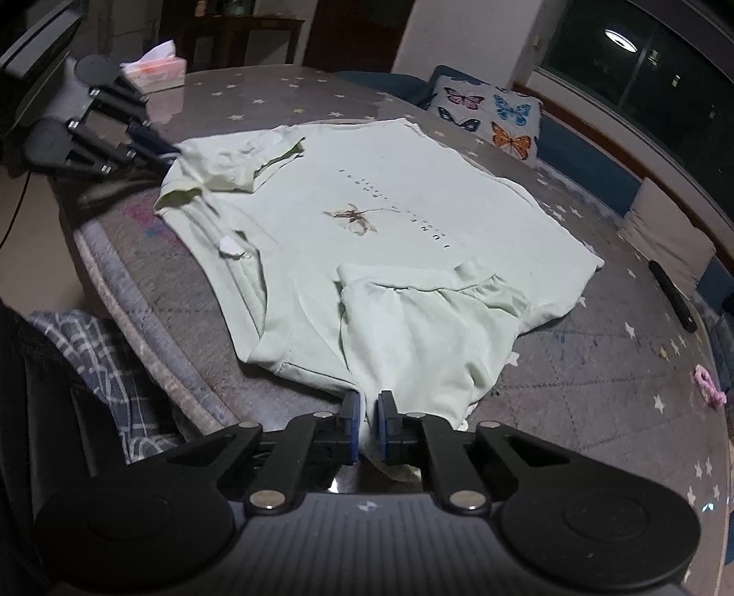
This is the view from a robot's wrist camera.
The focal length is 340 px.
### Where in the image can you see the T-shirt?
(413, 220)

### Find the tissue box. Give the pixel, then the depth in meters.
(154, 69), 0.391 metres

### Along the viewing direction, how far away is the table seen at (597, 367)?
The depth of the table seen at (597, 367) is 0.247 metres.

